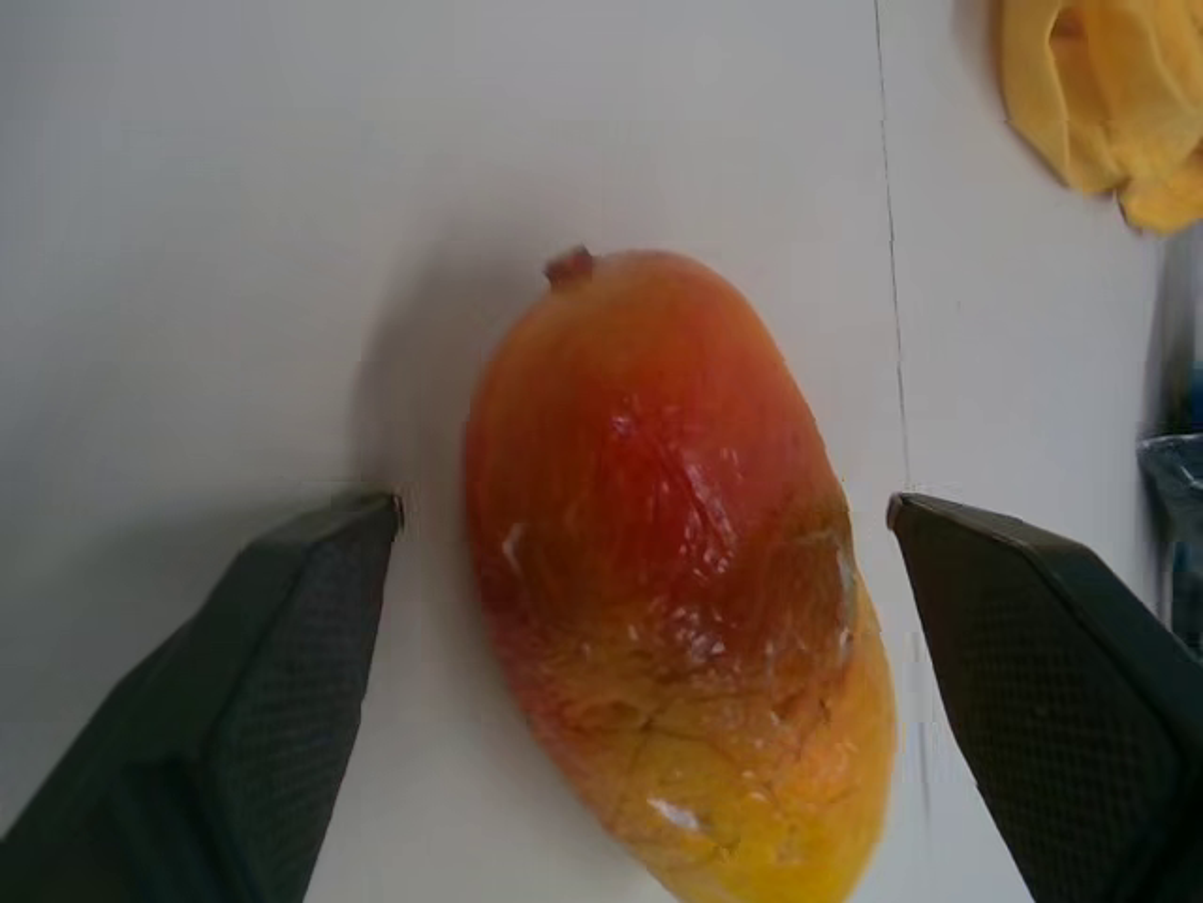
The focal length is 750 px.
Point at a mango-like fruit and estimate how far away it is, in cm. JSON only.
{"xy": [677, 565], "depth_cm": 8.1}
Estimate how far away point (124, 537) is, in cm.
8.3
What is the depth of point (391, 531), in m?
0.081
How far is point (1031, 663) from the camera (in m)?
0.071
